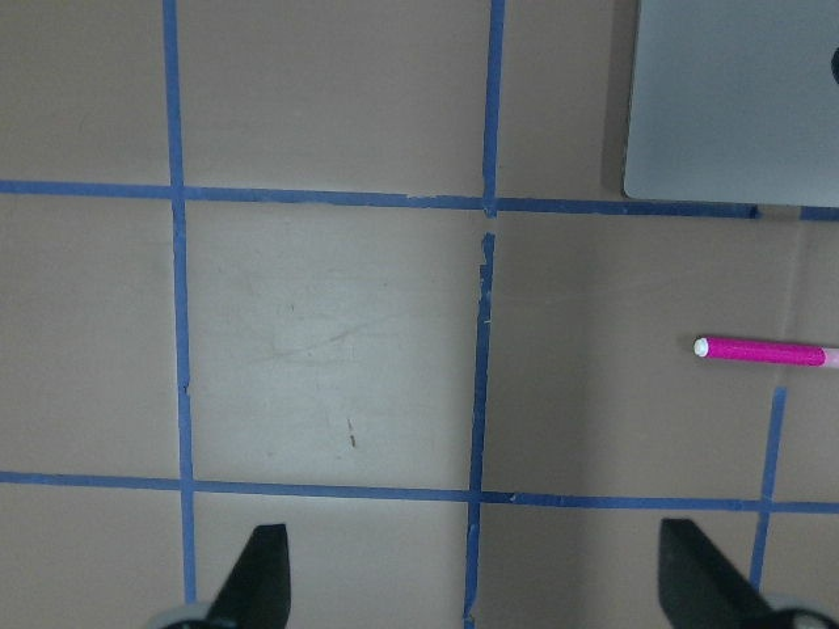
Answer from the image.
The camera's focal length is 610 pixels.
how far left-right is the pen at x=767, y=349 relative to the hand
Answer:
right 25.4 cm
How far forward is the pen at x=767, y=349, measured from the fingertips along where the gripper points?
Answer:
31.7 cm
